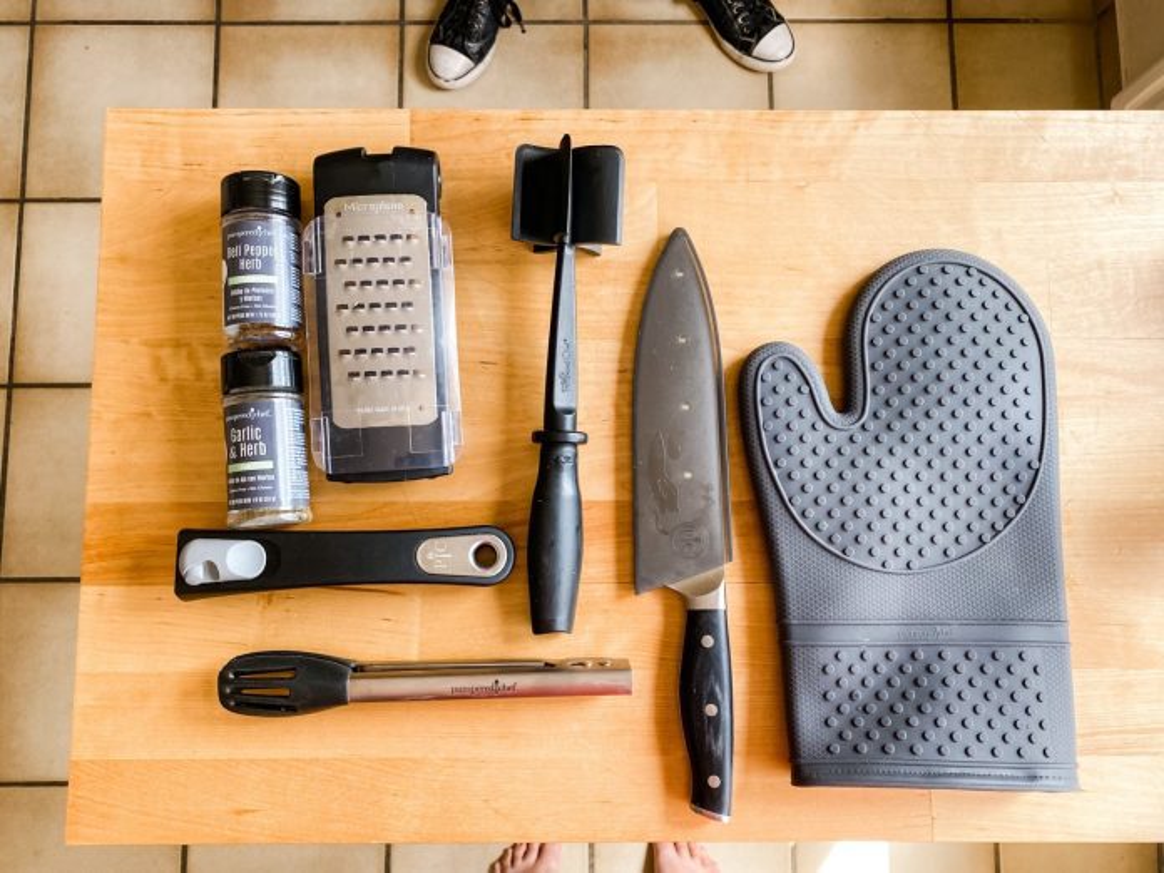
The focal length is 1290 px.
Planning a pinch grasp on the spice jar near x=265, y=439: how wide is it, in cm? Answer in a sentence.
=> The spice jar near x=265, y=439 has a width of 4 cm.
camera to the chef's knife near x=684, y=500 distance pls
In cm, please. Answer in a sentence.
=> In this image, the depth of the chef's knife near x=684, y=500 is roughly 74 cm.
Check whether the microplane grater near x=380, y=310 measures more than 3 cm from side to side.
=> Yes.
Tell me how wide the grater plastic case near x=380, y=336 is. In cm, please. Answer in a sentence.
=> A gripper closing on the grater plastic case near x=380, y=336 needs an opening of about 8 cm.
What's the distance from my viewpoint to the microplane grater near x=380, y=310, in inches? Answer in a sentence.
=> The microplane grater near x=380, y=310 appears at a camera distance of 29 in.
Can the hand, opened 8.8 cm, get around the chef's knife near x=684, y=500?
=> Yes.
